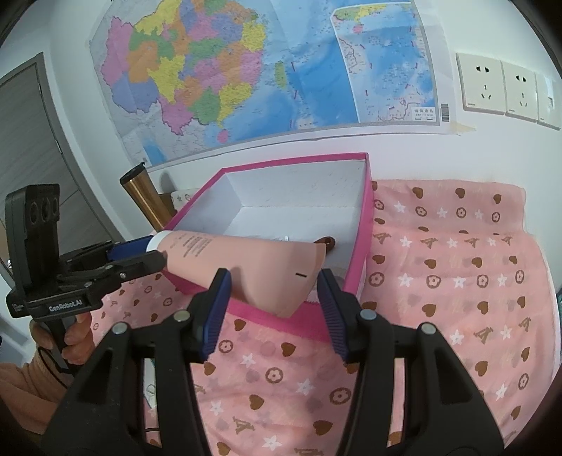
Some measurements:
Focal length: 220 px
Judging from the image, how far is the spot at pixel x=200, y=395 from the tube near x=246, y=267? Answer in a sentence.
The segment joining the spot at pixel x=200, y=395 and the tube near x=246, y=267 has a length of 210 mm.
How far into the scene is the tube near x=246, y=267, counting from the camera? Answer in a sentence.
From where the picture was taken, the tube near x=246, y=267 is about 127 mm away.
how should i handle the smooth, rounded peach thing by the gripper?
hold it gently and don't squeeze too hard, in case it dents.
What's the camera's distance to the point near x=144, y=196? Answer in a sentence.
The point near x=144, y=196 has a depth from the camera of 496 mm.
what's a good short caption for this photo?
gripper working at an open box
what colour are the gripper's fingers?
black
